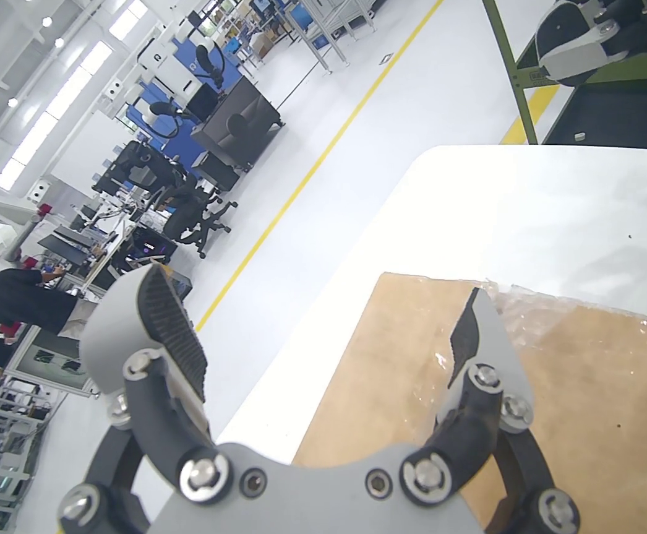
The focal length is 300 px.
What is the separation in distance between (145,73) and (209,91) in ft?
2.196

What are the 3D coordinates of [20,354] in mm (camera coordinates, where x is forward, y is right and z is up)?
(2533, -2860, -817)

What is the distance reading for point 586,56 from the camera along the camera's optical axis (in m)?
0.195

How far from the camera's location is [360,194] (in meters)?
1.845

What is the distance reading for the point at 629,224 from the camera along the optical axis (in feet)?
1.049

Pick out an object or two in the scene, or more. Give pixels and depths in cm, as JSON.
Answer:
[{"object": "taped box", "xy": [602, 416], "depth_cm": 14.7}]

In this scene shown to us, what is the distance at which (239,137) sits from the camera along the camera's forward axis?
3.396m

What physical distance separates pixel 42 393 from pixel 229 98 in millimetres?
5194

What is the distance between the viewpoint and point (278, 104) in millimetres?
4191

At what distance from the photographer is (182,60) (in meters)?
3.127

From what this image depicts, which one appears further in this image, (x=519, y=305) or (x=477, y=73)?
(x=477, y=73)

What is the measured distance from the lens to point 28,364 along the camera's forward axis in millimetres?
2610

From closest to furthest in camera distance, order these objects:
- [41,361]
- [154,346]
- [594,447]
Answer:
[154,346]
[594,447]
[41,361]

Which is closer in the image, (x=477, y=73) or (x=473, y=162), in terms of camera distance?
(x=473, y=162)

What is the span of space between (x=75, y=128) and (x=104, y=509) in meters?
7.503

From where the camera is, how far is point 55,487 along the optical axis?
250.0cm

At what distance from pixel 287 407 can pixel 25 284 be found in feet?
9.934

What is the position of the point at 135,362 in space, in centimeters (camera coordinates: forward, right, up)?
(7.9, -5.2, -2.7)
